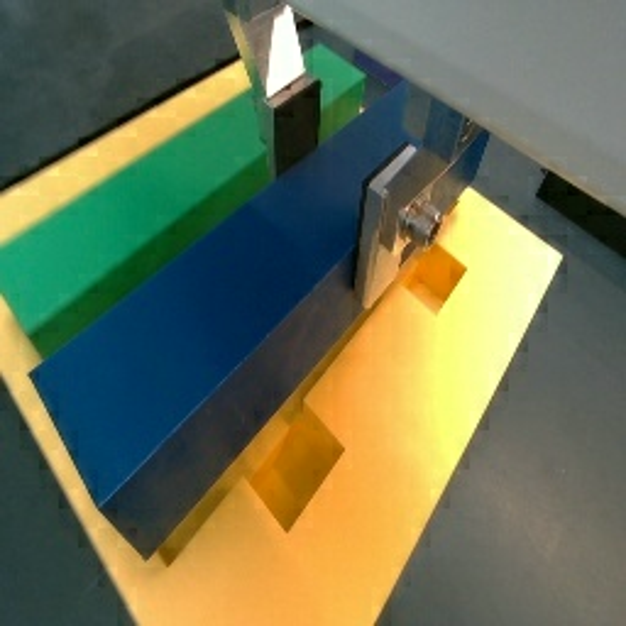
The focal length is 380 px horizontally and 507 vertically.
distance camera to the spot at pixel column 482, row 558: 0.186m
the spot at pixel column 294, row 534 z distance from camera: 0.134m
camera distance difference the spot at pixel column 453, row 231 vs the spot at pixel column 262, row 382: 0.098m
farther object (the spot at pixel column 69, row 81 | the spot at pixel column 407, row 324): The spot at pixel column 69, row 81
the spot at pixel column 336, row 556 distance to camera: 0.131m
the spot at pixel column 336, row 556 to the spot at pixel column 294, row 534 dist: 0.015m
